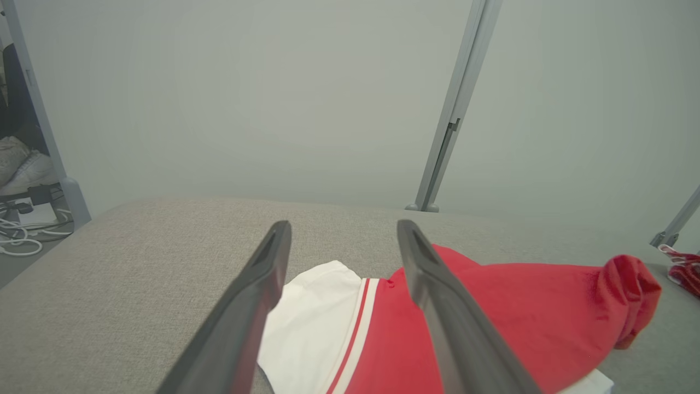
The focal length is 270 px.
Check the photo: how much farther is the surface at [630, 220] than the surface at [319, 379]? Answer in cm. 73.1 cm
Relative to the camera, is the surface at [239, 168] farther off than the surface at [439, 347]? Yes
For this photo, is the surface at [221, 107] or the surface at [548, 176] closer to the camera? The surface at [221, 107]
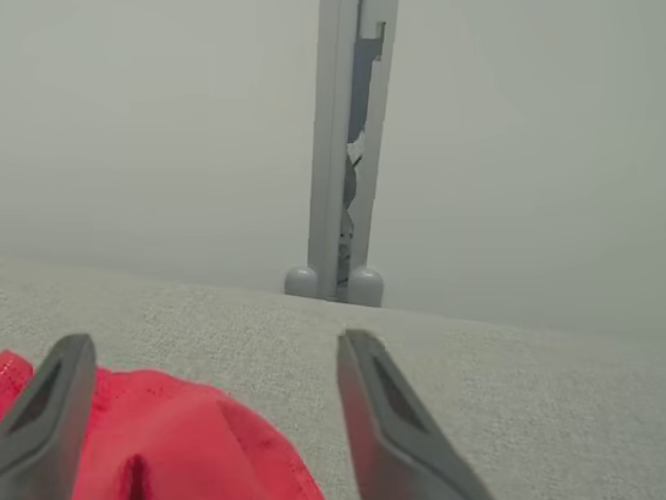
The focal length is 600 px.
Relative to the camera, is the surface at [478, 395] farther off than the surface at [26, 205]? No
